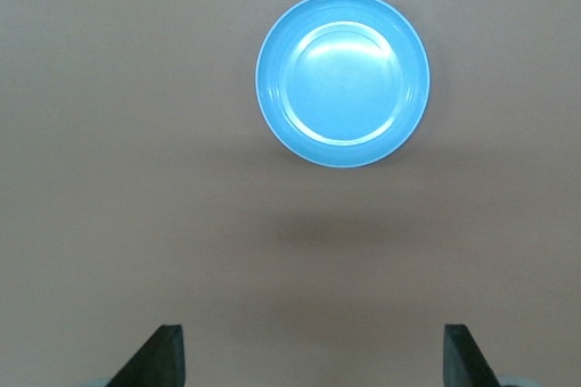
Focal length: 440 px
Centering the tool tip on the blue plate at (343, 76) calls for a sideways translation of 10 millimetres to the right.
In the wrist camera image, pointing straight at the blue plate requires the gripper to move up.
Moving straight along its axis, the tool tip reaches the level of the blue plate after 367 millimetres.
